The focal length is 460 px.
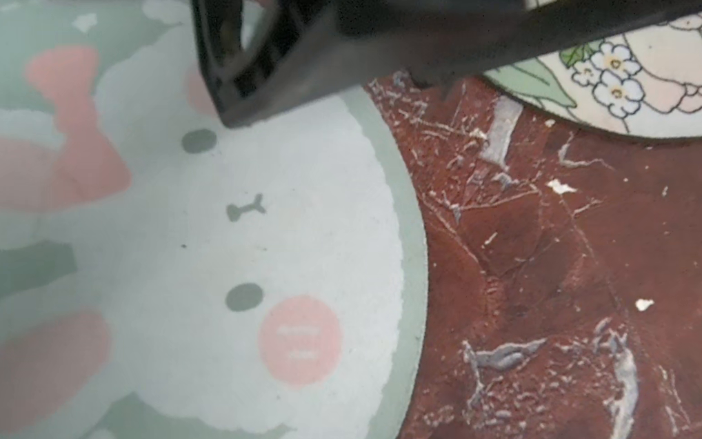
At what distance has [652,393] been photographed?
4.54 inches

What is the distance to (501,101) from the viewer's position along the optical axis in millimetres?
154

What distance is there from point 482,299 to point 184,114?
0.099 m

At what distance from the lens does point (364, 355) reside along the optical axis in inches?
4.59

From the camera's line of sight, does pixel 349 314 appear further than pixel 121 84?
No

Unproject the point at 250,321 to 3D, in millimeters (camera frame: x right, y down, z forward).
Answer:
(-25, 25, 119)

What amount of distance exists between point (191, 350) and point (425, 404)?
0.060 metres

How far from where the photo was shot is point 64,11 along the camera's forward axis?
159 mm

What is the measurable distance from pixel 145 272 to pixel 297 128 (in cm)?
5.7

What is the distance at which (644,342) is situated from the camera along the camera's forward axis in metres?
0.121

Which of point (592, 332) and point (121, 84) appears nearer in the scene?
point (592, 332)

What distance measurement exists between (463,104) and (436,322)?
69mm

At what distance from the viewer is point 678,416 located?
0.370 feet

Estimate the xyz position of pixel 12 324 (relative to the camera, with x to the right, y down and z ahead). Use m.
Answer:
(-0.081, 0.024, 0.116)

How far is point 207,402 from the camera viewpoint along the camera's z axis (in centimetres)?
11.0

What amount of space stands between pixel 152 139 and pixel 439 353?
98 mm

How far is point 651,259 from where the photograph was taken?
13.2 cm

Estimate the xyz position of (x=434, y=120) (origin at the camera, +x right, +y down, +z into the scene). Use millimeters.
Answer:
(27, -28, 150)

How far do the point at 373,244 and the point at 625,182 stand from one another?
0.083 m

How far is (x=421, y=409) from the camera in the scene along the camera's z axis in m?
0.113

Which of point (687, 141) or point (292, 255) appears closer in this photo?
point (292, 255)
